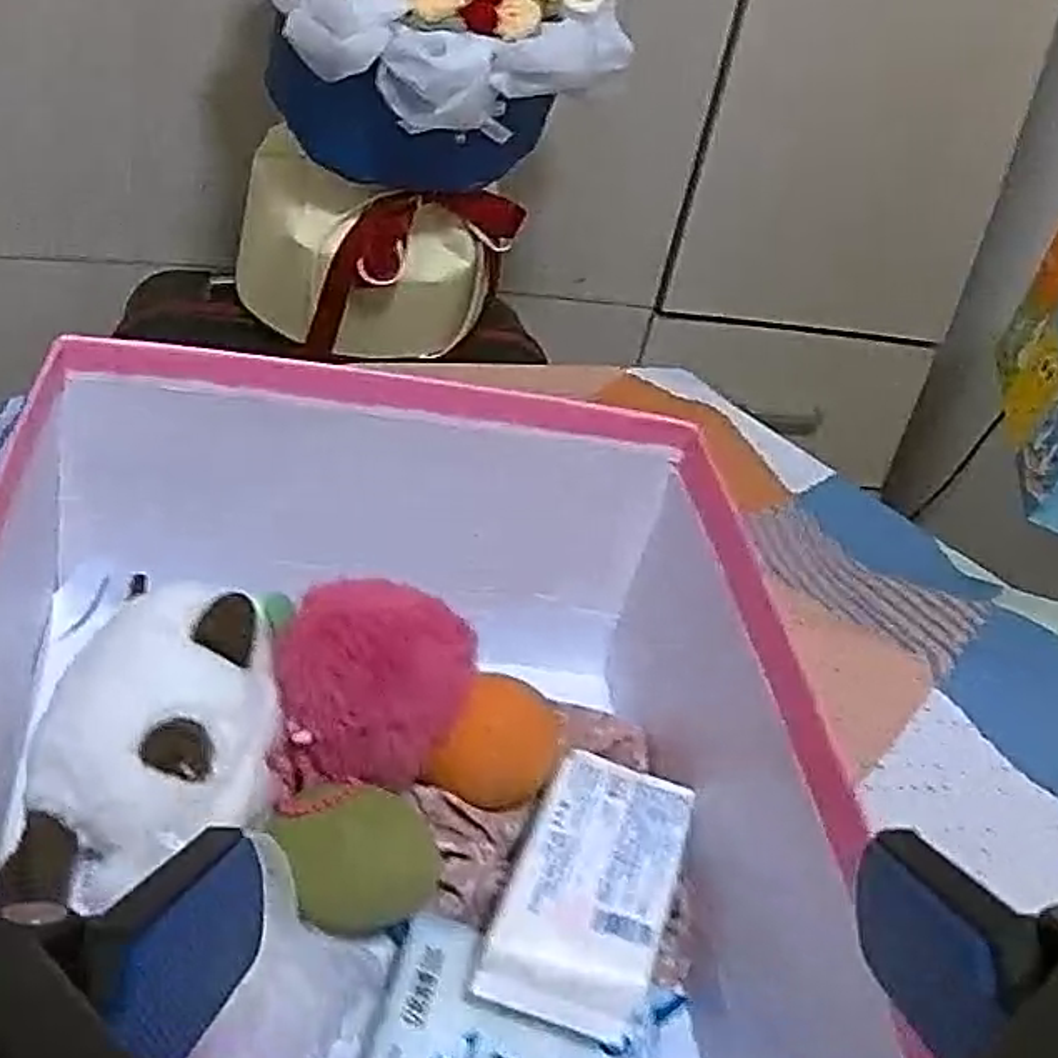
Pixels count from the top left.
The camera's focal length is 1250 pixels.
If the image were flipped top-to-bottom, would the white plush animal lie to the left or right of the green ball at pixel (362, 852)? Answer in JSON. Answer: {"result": "left"}
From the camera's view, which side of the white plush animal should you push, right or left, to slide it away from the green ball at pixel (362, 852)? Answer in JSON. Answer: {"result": "right"}
